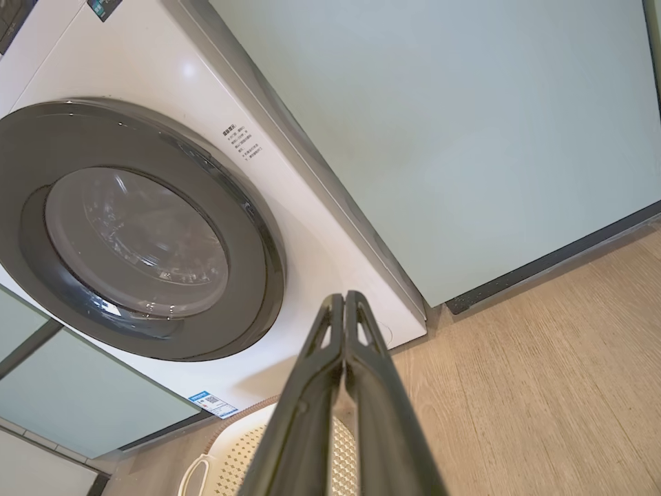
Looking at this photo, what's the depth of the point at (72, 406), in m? 0.887 m
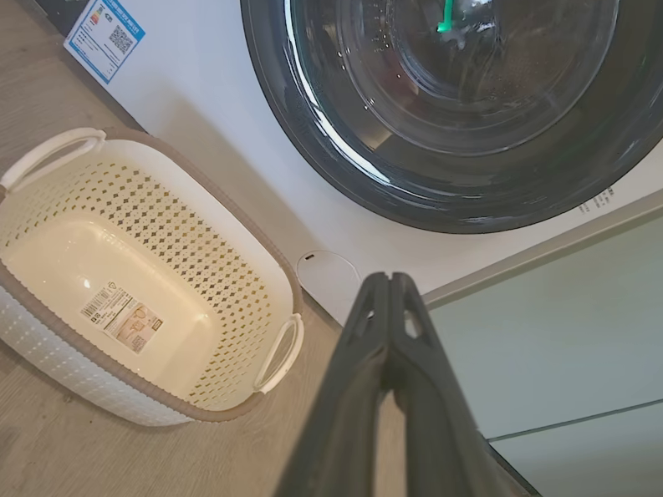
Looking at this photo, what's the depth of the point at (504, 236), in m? 0.560 m
